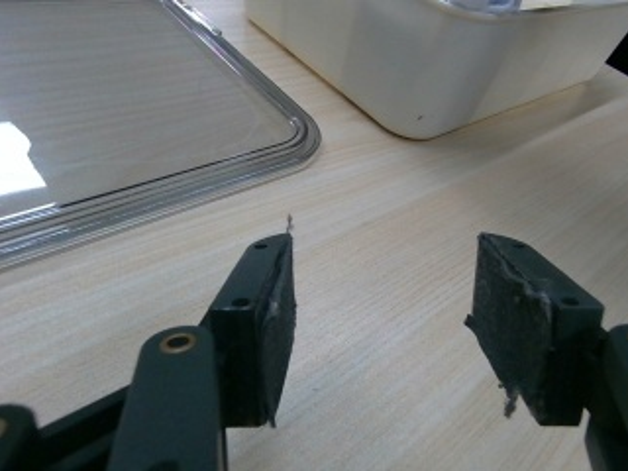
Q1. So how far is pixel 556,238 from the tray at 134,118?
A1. 22 cm

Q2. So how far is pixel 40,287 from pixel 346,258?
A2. 11 cm

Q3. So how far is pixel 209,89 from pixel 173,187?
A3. 8 cm

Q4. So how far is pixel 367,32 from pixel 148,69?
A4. 12 cm

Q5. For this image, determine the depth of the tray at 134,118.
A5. 21 cm

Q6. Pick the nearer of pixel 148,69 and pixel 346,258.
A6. pixel 346,258

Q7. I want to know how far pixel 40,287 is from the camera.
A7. 14 cm

